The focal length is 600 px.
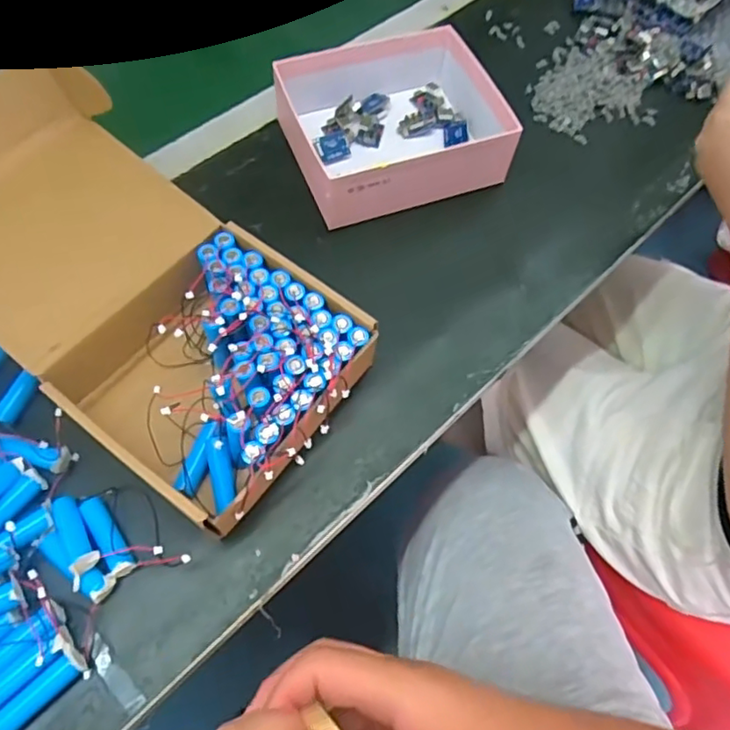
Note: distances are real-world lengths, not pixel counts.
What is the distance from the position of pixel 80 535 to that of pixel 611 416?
0.49 metres

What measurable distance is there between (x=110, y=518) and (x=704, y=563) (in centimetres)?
51.0

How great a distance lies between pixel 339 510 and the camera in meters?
0.39

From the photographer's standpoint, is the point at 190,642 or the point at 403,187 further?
the point at 403,187

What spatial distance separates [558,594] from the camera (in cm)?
48.6

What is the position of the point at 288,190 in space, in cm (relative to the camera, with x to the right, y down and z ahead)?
(-6.4, -14.6, 49.9)

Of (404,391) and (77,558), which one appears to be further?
(404,391)

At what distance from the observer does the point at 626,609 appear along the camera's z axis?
690mm

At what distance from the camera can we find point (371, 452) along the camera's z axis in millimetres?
405

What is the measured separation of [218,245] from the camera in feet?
1.35

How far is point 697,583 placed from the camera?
1.835 ft

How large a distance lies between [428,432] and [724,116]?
295mm

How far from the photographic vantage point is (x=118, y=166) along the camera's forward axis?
1.447ft

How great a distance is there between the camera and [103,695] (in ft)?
1.08

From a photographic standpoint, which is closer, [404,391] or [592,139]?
[404,391]

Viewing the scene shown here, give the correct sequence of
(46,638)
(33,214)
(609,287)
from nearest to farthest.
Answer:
1. (46,638)
2. (33,214)
3. (609,287)

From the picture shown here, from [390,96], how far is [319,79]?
0.07 m

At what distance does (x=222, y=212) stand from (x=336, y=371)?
0.627 ft

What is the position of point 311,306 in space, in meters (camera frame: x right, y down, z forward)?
(-0.036, -0.038, 0.393)

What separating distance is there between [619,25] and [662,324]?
1.064ft

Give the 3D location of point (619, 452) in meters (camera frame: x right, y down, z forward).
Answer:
(0.252, 0.087, 0.591)

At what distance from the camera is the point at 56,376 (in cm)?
37.1

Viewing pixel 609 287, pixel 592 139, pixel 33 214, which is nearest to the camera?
pixel 33 214
